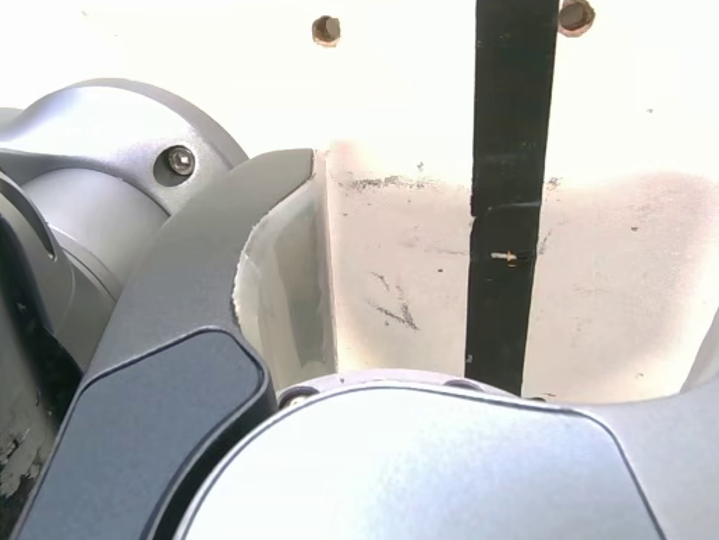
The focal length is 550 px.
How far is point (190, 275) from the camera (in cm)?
8.4
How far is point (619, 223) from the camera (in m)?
0.16
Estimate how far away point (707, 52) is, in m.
0.13
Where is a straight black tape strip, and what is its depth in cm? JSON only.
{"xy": [516, 10], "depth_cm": 13.8}
